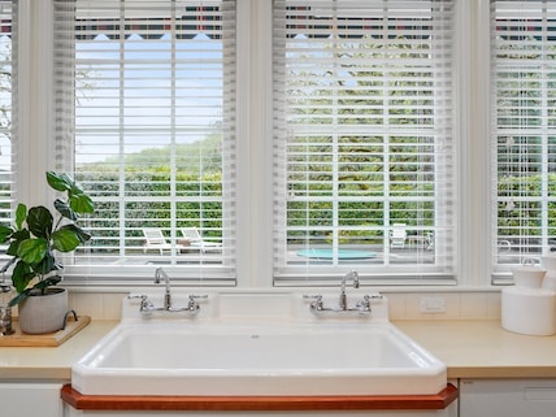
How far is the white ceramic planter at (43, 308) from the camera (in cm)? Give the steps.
Opposite edges: (17, 309), (70, 309)
True span ≈ 20.4 cm
Span in pixels = 70 - 17 = 53 px
Focal length ≈ 450 px
Distance from the camera = focal length * true span / span in pixels = 450 * 20.4 / 53 = 173.2 cm
